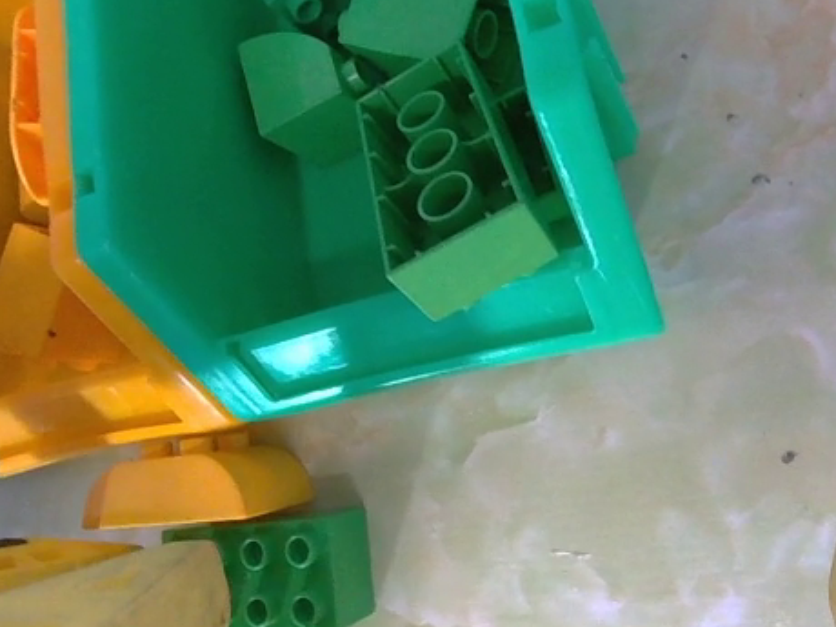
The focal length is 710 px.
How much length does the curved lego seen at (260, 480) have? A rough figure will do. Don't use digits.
Seven centimetres.

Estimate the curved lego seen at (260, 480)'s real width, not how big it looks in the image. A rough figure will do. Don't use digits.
Two centimetres.

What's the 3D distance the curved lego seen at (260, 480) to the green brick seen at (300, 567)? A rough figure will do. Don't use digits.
Three centimetres.

